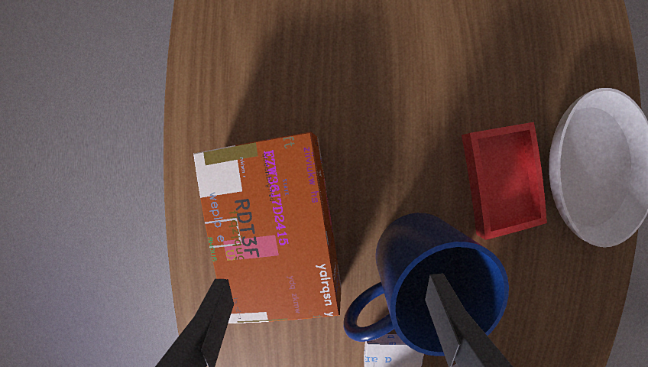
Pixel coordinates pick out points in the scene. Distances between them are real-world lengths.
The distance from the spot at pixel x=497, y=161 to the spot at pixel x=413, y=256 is 0.14m.
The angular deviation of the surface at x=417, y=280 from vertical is 90 deg.
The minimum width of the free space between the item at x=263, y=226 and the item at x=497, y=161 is 0.12m.
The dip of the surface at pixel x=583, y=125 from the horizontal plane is 0 deg.
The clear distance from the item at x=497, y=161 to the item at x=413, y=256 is 0.02m.
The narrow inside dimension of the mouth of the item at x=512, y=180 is 0.05m.
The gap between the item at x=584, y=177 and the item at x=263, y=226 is 0.20m.
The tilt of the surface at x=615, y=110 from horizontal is 57 deg.
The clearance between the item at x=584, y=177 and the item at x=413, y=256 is 0.10m.
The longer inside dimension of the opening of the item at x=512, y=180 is 0.08m.
